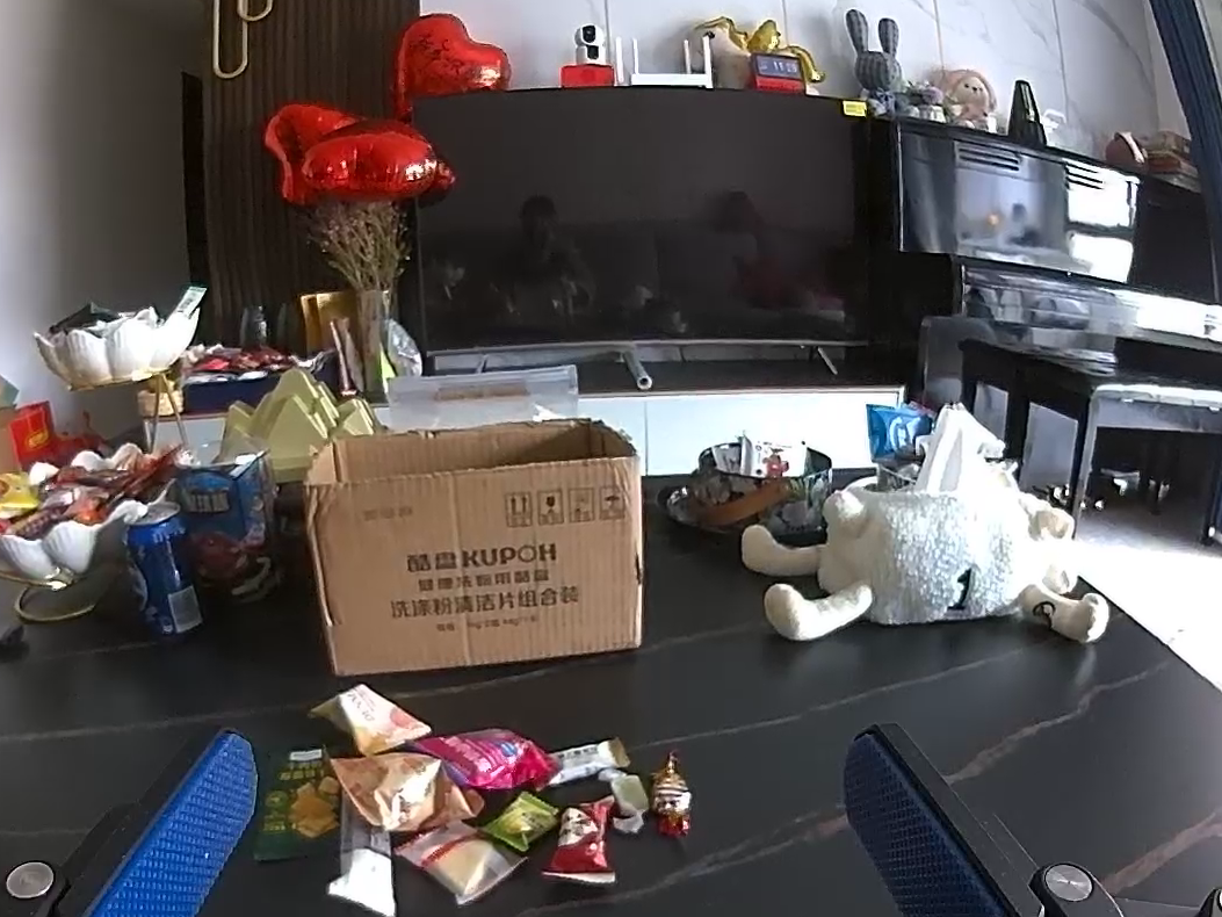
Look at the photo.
> Does the cardboard box at column 478, row 544 measure less than 300 millimeters from side to side? Reply YES or NO.
YES.
> what is distance of the white plush toy to the camera
Maybe 517 millimeters.
> Depth to the cardboard box at column 478, row 544, please.
About 483 millimeters from the camera.
